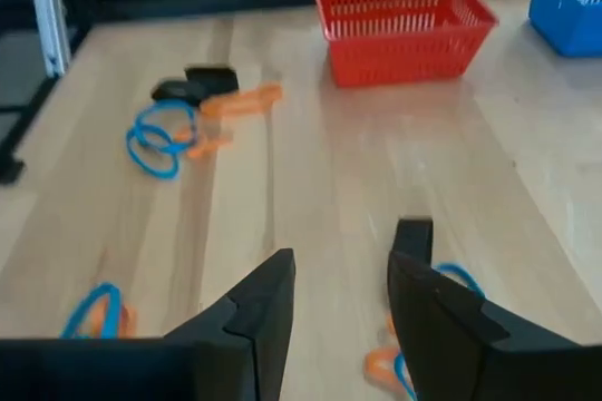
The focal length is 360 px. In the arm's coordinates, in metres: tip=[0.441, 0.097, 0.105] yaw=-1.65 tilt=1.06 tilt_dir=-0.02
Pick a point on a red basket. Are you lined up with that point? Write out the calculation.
Red basket: at (401, 39)
Spot straight below the gripper: (349, 370)
Error right in the picture ~ 0.064 m
Error up in the picture ~ 0.255 m
Picture right, in the arm's axes = (cos(yaw), sin(yaw)) = (cos(-1.65), sin(-1.65)) = (-0.079, -0.997)
Picture up, in the arm's axes = (-sin(yaw), cos(yaw)) = (0.997, -0.079)
Move = error right * picture right + error up * picture up = 0.064 * (-0.079, -0.997) + 0.255 * (0.997, -0.079) = (0.249, -0.084) m
New position = tip + move = (0.441, 0.097) + (0.249, -0.084) = (0.690, 0.013) m
Length of the move = sqrt(0.249**2 + (-0.084)**2) = 0.263 m
Lined up (within 0.02 m)? 0.263 >= 0.02, so no
